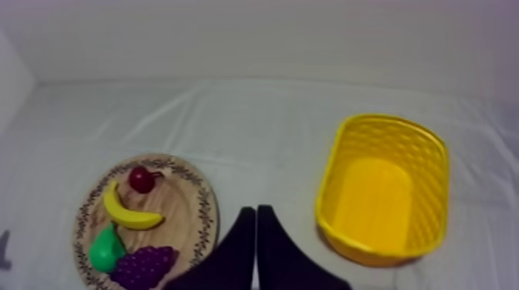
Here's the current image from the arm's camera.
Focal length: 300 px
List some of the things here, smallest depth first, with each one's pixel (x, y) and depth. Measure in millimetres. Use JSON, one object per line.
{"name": "purple toy grapes", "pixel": [143, 269], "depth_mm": 402}
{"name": "green toy pear", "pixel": [106, 248], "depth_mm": 425}
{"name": "yellow plastic basket", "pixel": [382, 199], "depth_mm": 468}
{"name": "yellow toy banana", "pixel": [122, 216], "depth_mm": 470}
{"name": "round wooden plate", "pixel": [187, 201], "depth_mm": 505}
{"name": "red toy cherry", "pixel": [142, 180], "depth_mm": 512}

